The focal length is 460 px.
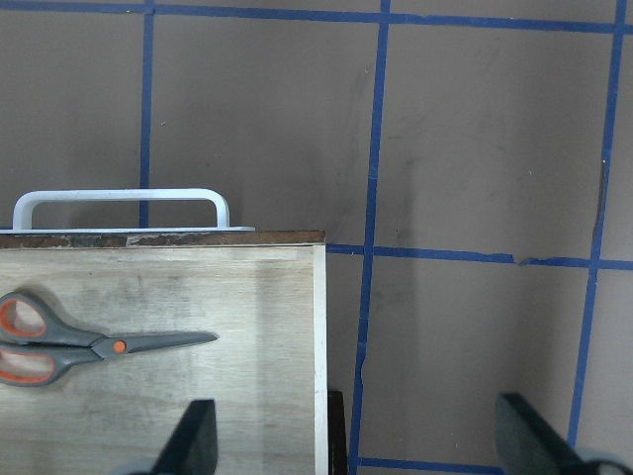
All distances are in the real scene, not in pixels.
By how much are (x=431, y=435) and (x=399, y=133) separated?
33.5 cm

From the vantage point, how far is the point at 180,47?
479 mm

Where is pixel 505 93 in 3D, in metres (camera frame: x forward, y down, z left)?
(0.473, -0.146, -0.190)

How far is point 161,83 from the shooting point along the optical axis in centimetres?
48.3

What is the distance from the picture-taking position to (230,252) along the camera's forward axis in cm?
33.4

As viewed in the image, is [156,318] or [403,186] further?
[403,186]

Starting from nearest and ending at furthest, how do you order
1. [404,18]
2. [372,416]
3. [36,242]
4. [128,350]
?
[36,242], [128,350], [404,18], [372,416]

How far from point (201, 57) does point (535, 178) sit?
373 millimetres

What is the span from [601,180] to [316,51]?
32.7 centimetres

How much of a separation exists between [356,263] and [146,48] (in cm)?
31.8

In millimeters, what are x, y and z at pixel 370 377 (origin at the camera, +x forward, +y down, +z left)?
(506, 158, -53)

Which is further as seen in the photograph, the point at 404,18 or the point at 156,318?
the point at 404,18

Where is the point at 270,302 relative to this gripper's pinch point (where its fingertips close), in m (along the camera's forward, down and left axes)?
(0.228, -0.003, 0.055)

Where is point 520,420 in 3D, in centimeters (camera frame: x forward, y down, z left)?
(12.7, 5.2, -5.5)

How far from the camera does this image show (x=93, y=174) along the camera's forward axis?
49.5cm

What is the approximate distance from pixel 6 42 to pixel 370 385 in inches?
21.26

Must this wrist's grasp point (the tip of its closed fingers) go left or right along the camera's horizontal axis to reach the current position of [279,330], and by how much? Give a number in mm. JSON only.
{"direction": "left", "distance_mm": 47}

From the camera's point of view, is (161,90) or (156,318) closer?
(156,318)

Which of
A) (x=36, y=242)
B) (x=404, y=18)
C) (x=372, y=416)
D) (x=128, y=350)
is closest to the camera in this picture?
(x=36, y=242)

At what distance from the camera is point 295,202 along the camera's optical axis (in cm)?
49.1

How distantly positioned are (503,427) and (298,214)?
372 mm

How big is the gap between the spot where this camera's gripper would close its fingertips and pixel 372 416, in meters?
0.381

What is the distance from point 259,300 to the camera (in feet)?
1.274

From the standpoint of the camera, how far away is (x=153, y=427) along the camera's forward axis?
39.0 centimetres

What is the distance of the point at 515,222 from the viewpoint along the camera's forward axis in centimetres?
48.5

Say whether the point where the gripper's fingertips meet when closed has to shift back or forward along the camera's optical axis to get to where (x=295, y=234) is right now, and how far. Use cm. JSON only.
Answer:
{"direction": "forward", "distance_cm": 16.5}

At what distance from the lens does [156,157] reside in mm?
491
